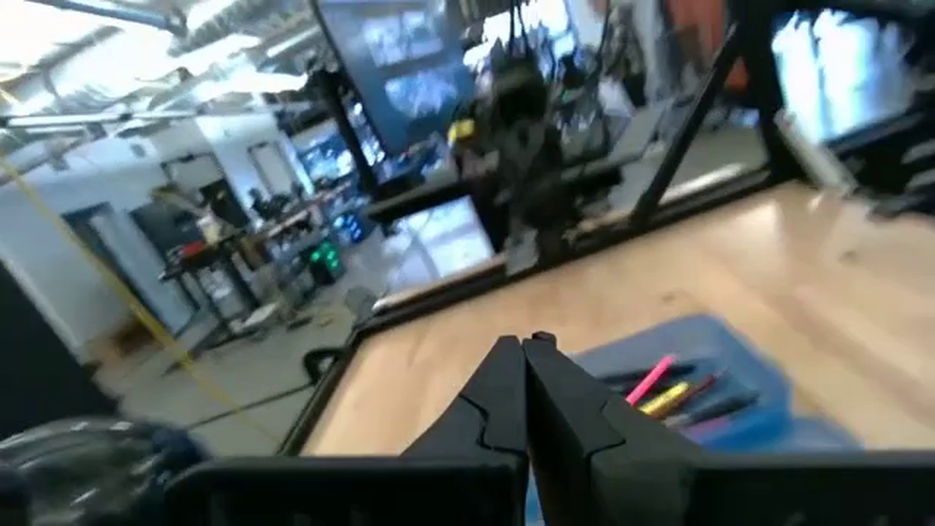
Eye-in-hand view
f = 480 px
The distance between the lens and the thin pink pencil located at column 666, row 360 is 41 cm.
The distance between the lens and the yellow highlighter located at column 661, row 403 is 38 cm.
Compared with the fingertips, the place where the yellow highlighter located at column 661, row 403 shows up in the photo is lower.
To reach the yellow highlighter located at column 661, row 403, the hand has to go right.
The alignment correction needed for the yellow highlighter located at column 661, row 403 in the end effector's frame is 14 cm right and 18 cm down.
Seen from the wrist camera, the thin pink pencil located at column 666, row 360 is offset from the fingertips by 16 cm right.
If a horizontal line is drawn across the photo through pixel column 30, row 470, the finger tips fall above it.
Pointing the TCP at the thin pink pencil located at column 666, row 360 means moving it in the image down.
